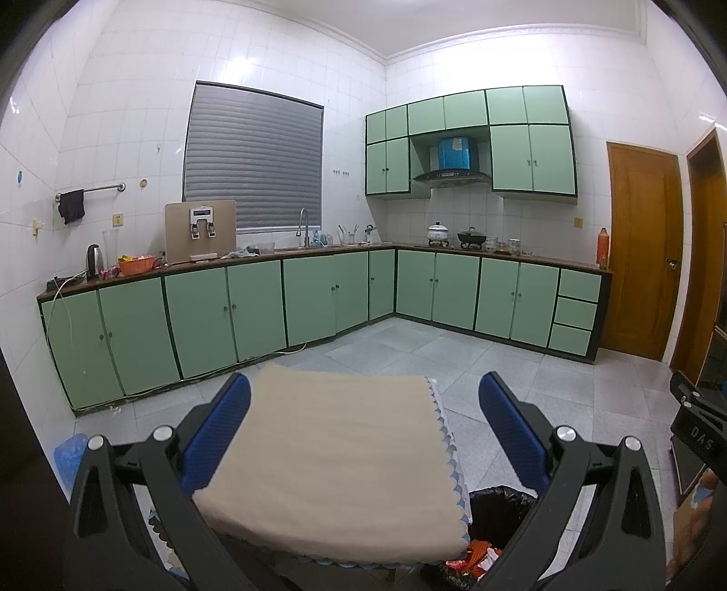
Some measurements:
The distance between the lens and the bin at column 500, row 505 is 54.6 centimeters.
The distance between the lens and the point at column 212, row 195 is 194.7 centimeters.
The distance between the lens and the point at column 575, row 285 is 178.4 centimeters.
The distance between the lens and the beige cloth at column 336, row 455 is 52.3 centimeters.
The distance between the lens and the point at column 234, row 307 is 175.3 centimeters.
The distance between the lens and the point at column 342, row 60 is 257.3 centimeters.
